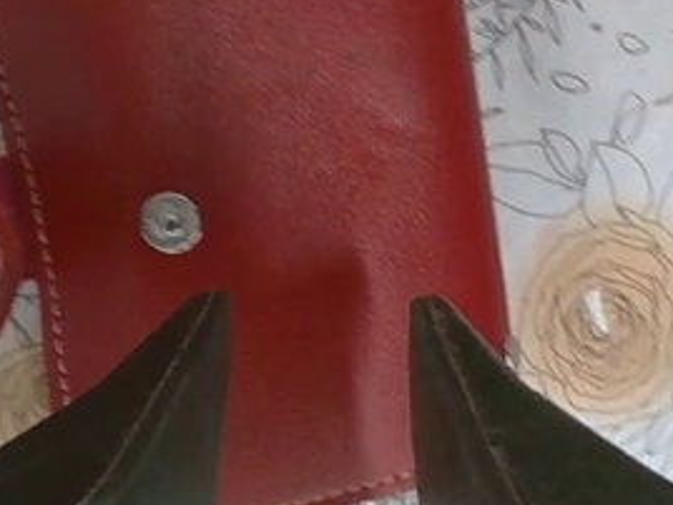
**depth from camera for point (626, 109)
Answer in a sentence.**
Relative to the camera, point (626, 109) sits at a depth of 0.209 m.

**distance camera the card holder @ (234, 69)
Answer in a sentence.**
The estimated depth of the card holder @ (234, 69) from the camera is 0.165 m.

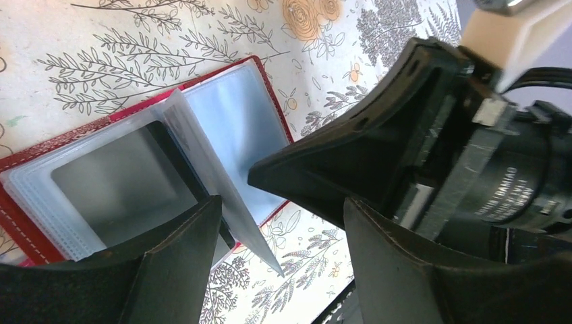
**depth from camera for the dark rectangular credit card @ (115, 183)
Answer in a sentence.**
Relative to the camera, the dark rectangular credit card @ (115, 183) sits at a depth of 0.147 m.

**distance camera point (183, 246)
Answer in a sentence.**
The estimated depth of point (183, 246) from the camera is 0.096 m.

